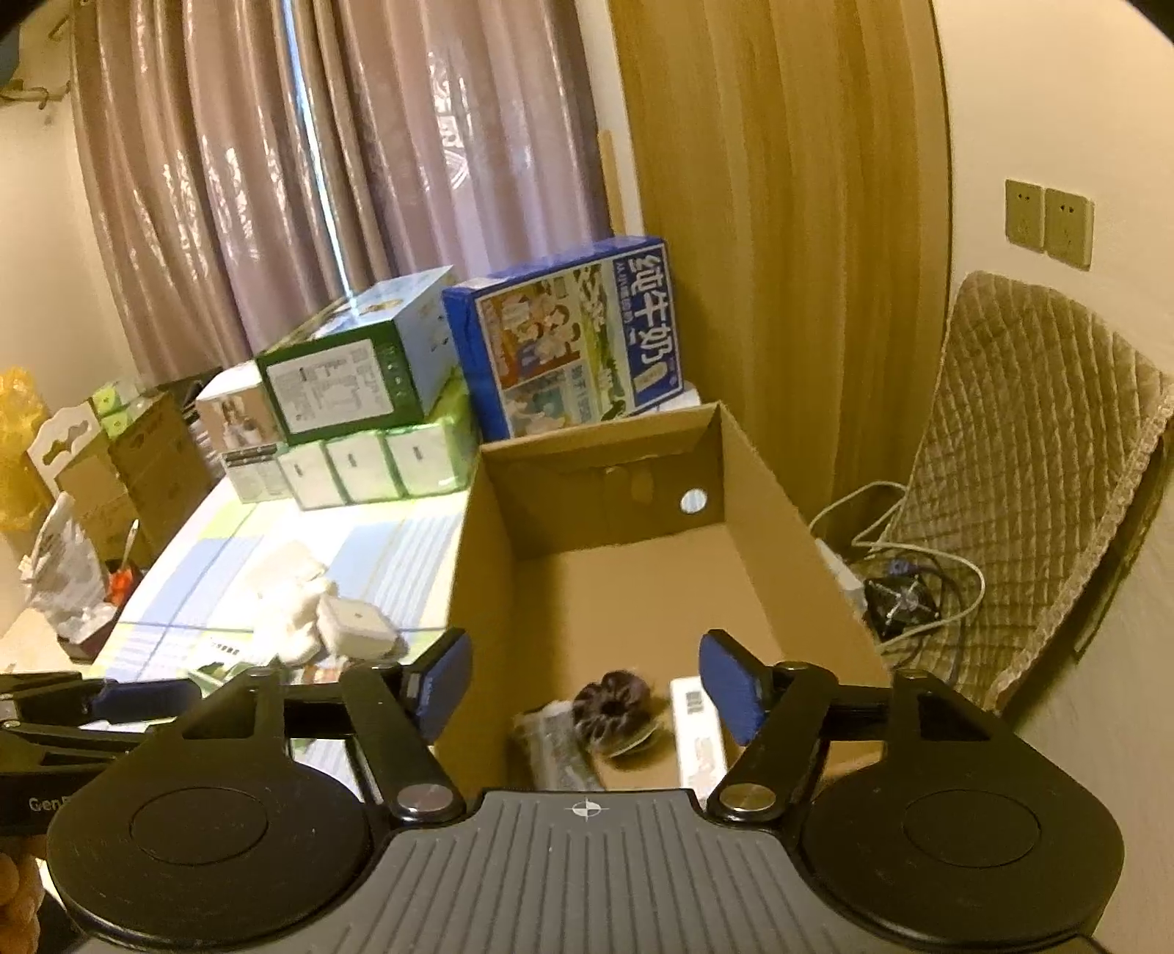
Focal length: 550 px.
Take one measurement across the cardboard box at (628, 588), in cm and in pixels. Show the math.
Physical size ≈ 22.4 cm
Edge pixels: (585, 427), (657, 695)
Size in pixels = √((657 − 585)² + (695 − 427)²) = 278 px
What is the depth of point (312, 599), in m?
0.471
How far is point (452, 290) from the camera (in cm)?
57.4
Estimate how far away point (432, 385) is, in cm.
63.3
